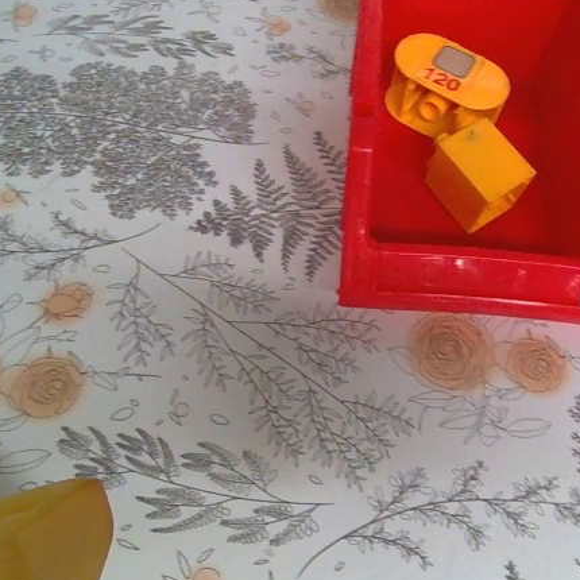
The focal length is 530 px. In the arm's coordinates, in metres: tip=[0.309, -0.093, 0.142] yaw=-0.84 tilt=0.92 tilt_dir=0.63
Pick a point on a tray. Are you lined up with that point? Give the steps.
Tray: at (491, 274)
Going straight down, the gripper lands at: (327, 538)
Error right in the picture: about 0.063 m
Error up in the picture: about 0.098 m
Picture right, in the arm's axes = (cos(yaw), sin(yaw)) = (cos(-0.84), sin(-0.84)) = (0.667, -0.745)
Picture up, in the arm's axes = (-sin(yaw), cos(yaw)) = (0.745, 0.667)
Move = error right * picture right + error up * picture up = 0.063 * (0.667, -0.745) + 0.098 * (0.745, 0.667) = (0.115, 0.018) m
Target = tip + move = (0.309, -0.093) + (0.115, 0.018) = (0.424, -0.075) m
Length of the move = sqrt(0.115^2 + 0.018^2) = 0.116 m
Lined up (within 0.02 m)? 0.116 >= 0.02, so no
